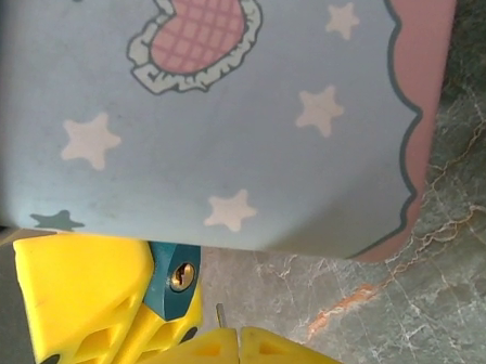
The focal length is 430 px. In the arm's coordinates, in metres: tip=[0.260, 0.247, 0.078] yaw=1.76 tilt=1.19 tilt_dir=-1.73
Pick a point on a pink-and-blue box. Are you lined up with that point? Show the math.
Pink-and-blue box: at (217, 75)
Where the gripper would land if it went straight down: (453, 302)
Error right in the image ≈ 0.027 m (measured parallel to the ground, though from here the point appears left of the landing spot)
Error up in the image ≈ 0.055 m
Image right, in the arm's axes = (cos(yaw), sin(yaw)) = (cos(1.76), sin(1.76)) = (-0.188, 0.982)
Image up, in the arm's axes = (-sin(yaw), cos(yaw)) = (-0.982, -0.188)
Move = error right · image right + error up · image up = 0.027 · (-0.188, 0.982) + 0.055 · (-0.982, -0.188) = (-0.059, 0.016) m
Target = tip + move = (0.260, 0.247) + (-0.059, 0.016) = (0.201, 0.263) m
Length of the move = √((-0.059)² + 0.016²) = 0.061 m
Lined up (within 0.02 m)? 0.061 ≥ 0.02, so no
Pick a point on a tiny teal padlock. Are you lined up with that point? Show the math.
Tiny teal padlock: at (174, 280)
Where the gripper would land if it went straight down: (453, 302)
Error right in the image ≈ -0.026 m
Error up in the image ≈ 0.009 m
Image right, in the arm's axes = (cos(yaw), sin(yaw)) = (cos(1.76), sin(1.76)) = (-0.188, 0.982)
Image up, in the arm's axes = (-sin(yaw), cos(yaw)) = (-0.982, -0.188)
Move = error right · image right + error up · image up = -0.026 · (-0.188, 0.982) + 0.009 · (-0.982, -0.188) = (-0.004, -0.027) m
Target = tip + move = (0.260, 0.247) + (-0.004, -0.027) = (0.256, 0.220) m
Length of the move = √((-0.004)² + (-0.027)²) = 0.027 m
Lined up (within 0.02 m)? 0.027 ≥ 0.02, so no
